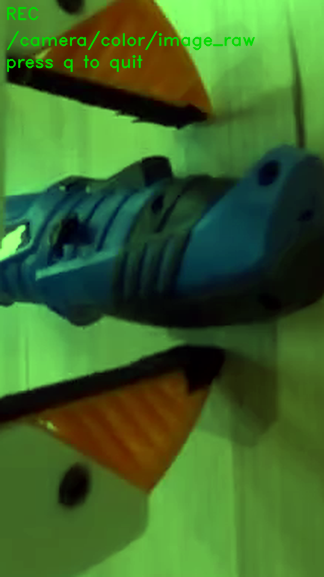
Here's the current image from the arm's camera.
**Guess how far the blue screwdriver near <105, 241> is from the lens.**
roughly 0.189 meters

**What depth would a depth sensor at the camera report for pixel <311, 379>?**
roughly 0.169 meters

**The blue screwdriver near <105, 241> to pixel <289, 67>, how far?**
roughly 0.085 meters

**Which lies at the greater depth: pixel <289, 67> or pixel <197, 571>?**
pixel <197, 571>

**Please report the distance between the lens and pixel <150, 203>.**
roughly 0.185 meters

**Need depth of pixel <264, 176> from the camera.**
roughly 0.171 meters

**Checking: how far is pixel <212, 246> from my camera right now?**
roughly 0.171 meters

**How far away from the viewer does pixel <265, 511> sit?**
roughly 0.189 meters

